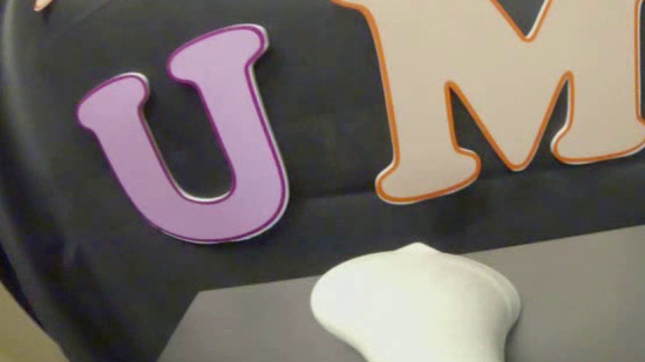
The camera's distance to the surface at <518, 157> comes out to 0.393m.
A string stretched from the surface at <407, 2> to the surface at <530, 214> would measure 0.331m.
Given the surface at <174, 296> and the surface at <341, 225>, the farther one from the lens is the surface at <174, 296>.
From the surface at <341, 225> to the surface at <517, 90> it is 0.279m.
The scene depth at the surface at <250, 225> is 0.502m.
